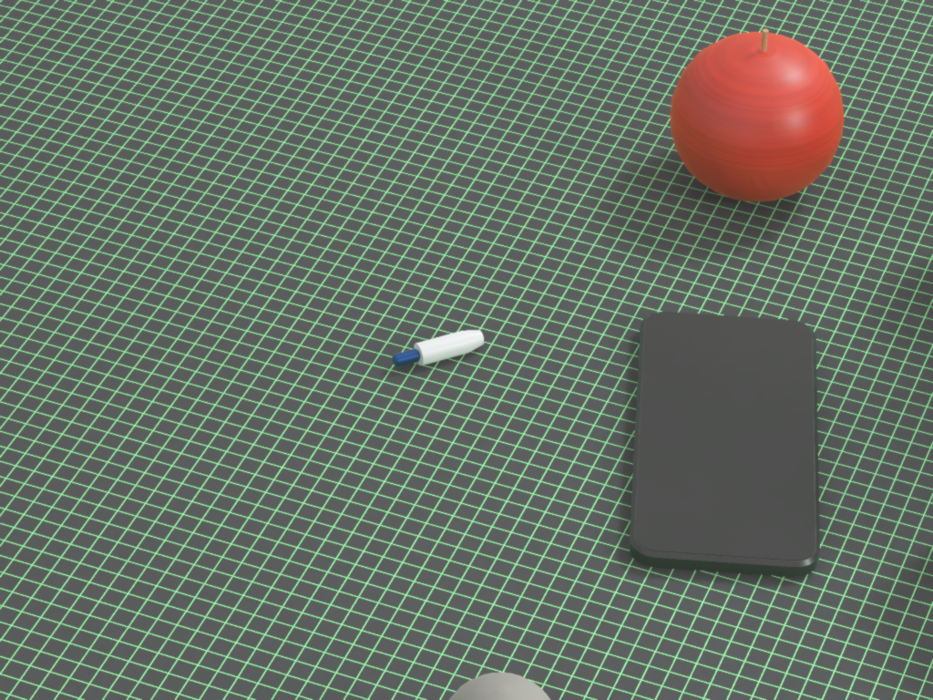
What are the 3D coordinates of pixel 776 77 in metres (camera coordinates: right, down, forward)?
(0.132, -0.116, 1.364)

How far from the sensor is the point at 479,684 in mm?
1115

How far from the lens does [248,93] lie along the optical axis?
1461mm

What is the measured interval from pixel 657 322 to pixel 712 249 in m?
0.068

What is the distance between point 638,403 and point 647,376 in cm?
1.6

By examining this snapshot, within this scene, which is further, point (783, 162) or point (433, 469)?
point (783, 162)

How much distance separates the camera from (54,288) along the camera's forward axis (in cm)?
134.7

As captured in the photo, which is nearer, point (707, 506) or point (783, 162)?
point (707, 506)

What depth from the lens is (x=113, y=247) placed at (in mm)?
1370

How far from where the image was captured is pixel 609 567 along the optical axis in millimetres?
1223

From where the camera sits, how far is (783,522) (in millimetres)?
1233

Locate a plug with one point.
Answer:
[440,348]

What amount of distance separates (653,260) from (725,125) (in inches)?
2.56

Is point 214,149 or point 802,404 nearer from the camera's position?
point 802,404

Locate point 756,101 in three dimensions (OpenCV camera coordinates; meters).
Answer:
(0.123, -0.105, 1.360)

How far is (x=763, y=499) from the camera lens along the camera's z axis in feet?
4.080

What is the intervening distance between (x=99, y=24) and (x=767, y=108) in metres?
0.334

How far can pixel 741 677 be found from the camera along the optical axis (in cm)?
117.9
